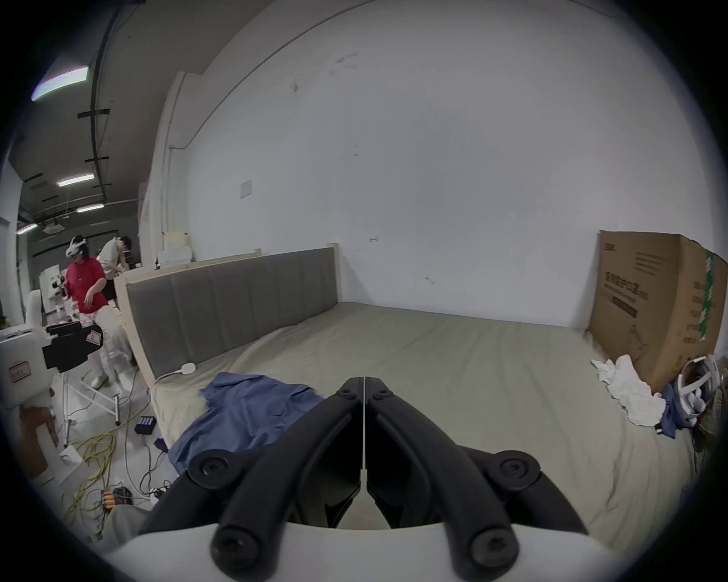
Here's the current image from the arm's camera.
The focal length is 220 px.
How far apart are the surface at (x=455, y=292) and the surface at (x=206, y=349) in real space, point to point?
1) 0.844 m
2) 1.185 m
2
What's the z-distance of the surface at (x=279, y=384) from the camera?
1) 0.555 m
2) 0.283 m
1
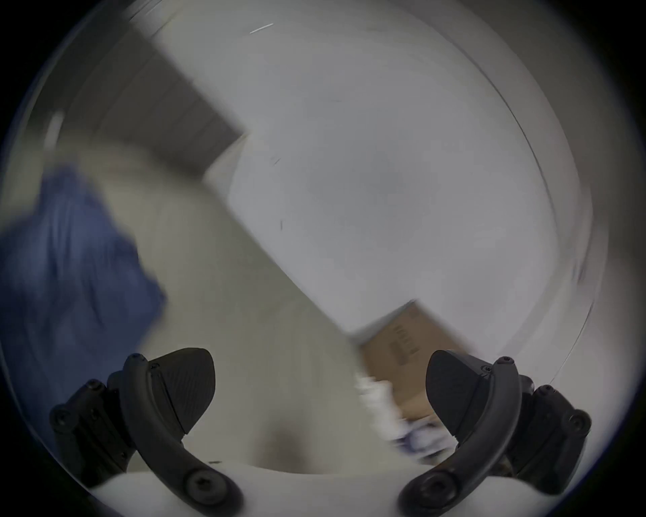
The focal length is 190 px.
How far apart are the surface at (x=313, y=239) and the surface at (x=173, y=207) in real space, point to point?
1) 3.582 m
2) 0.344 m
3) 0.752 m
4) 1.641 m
3
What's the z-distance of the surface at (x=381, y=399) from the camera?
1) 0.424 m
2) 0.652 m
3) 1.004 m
2
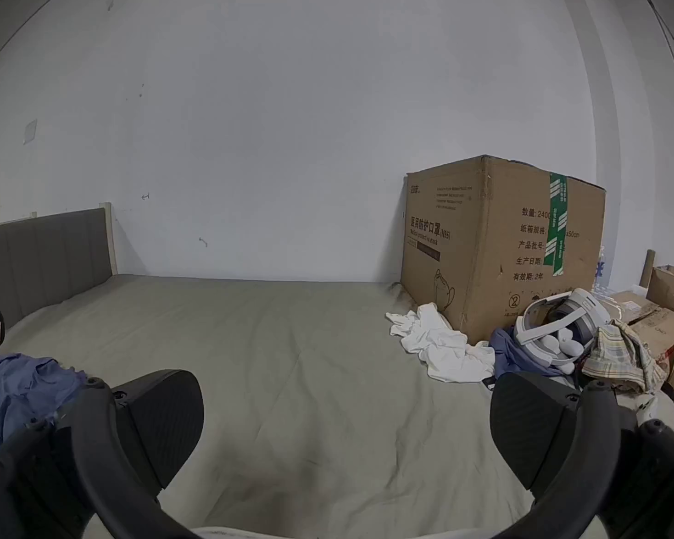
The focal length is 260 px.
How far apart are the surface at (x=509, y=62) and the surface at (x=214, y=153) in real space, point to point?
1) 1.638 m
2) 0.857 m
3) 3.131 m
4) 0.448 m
1
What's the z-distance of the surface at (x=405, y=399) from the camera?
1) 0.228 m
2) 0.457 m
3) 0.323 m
2
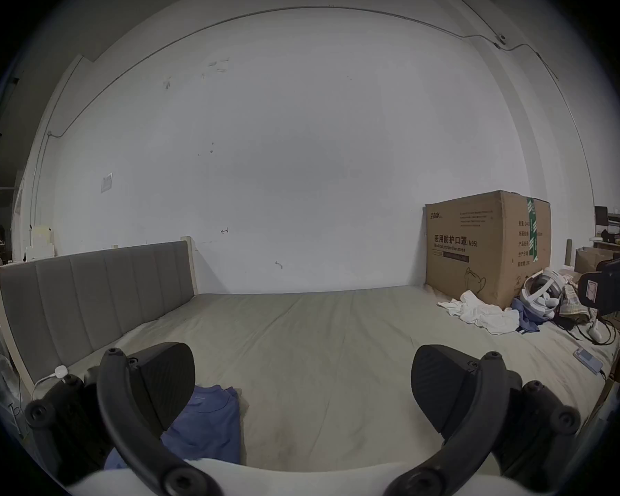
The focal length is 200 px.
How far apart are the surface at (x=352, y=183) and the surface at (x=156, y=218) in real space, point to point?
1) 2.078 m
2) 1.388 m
2
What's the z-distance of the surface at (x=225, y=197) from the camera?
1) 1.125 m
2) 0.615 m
1
